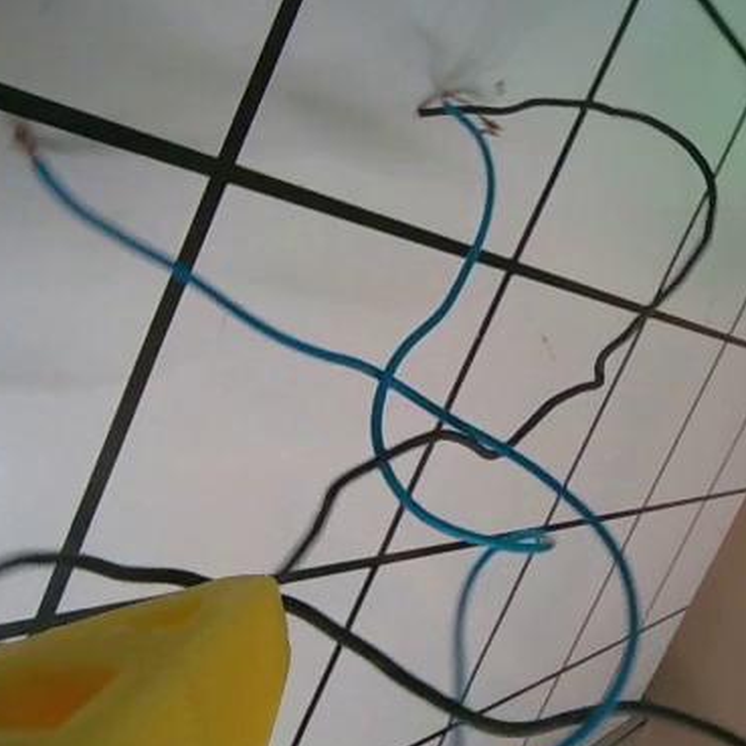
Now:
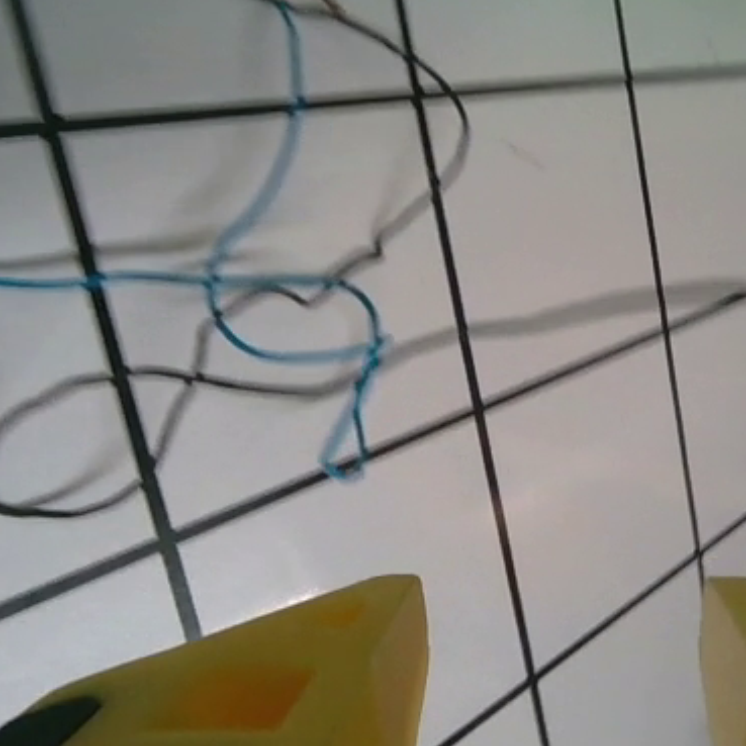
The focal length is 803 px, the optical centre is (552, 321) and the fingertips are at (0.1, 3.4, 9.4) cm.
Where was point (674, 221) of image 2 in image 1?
[609, 428]
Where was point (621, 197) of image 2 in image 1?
[588, 397]
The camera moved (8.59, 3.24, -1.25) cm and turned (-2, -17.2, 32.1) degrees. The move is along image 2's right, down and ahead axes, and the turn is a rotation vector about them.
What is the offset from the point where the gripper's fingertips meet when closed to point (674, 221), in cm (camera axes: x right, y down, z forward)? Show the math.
In image 1: (609, 428)
Lens distortion: small
Without the rotation = (609, 428) rotated by (2, 17.2, -32.1) degrees = (896, 288)
Shift in x = 896 - 674 = 222 px
Pixels from centre = 896 - 552 = 344 px
Depth = (focal length * move right - pixels from centre * move ahead) / shift = (803 * 8.59 - 344 * (-1.25)) / 222 = (6897.77 - (-430)) / 222 = 7327.77 / 222 = 33.0 cm
Right of the camera = (x - centre x) * depth / focal length = (674 - 552) * 33.0 / 803 = 5.0 cm
Down from the camera = (y - centre y) * depth / focal length = (221 - 321) * 33.0 / 803 = -4.1 cm
From the fingertips = (right, down, depth) - fingertips = (5.0, -4.1, 33.0) - (0.1, 3.4, 9.4) = (4.9, -7.5, 23.6) cm
Would the fingertips close on that exact spot? no
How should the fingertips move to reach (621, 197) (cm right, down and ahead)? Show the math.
In image 1: (588, 397)
Lens distortion: small
Without the rotation = (588, 397) rotated by (2, 17.2, -32.1) degrees = (857, 272)
Shift in x = 857 - 621 = 236 px
Pixels from centre = 857 - 552 = 305 px
Depth = (focal length * move right - pixels from centre * move ahead) / shift = (803 * 8.59 - 305 * (-1.25)) / 236 = (6897.77 - (-381.25)) / 236 = 7279.02 / 236 = 30.8 cm
Right of the camera = (x - centre x) * depth / focal length = (621 - 552) * 30.8 / 803 = 2.6 cm
Down from the camera = (y - centre y) * depth / focal length = (197 - 321) * 30.8 / 803 = -4.8 cm
From the fingertips = (right, down, depth) - fingertips = (2.6, -4.8, 30.8) - (0.1, 3.4, 9.4) = (2.5, -8.2, 21.4) cm
Would the fingertips close on that exact spot? no
